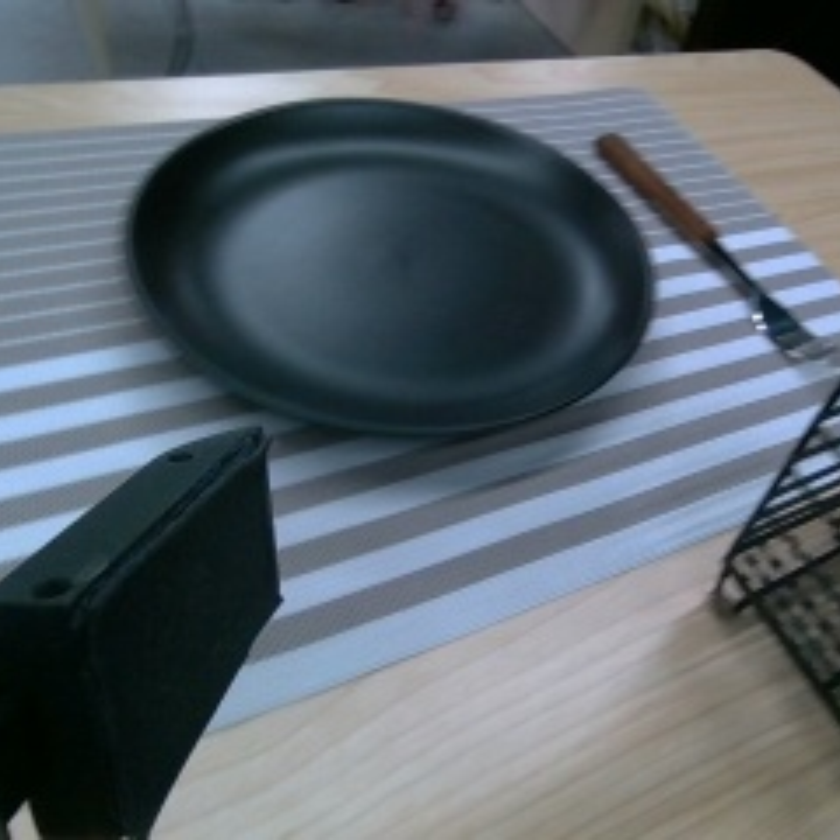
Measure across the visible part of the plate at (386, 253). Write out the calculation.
Actual span ≈ 20.5 cm
Edges: (129, 249), (652, 287)
Span in the image = √((652 - 129)² + (287 - 249)²) = 524 px
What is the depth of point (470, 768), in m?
0.211
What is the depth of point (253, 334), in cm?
28.8
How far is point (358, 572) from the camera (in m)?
0.241
